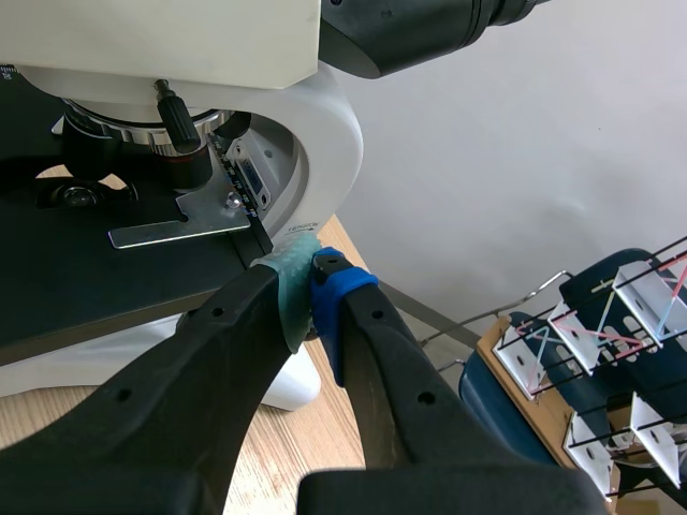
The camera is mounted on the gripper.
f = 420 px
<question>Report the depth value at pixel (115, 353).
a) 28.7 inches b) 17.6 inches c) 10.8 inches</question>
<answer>c</answer>
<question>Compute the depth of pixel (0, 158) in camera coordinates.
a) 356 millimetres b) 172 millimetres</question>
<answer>b</answer>
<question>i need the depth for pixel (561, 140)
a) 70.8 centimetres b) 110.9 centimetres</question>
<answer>b</answer>
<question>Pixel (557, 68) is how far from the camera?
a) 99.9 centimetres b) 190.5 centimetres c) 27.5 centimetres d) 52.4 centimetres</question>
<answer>a</answer>
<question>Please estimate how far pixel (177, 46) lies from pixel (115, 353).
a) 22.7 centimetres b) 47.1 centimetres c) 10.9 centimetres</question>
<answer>a</answer>
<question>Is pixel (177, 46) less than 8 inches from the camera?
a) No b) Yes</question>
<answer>b</answer>
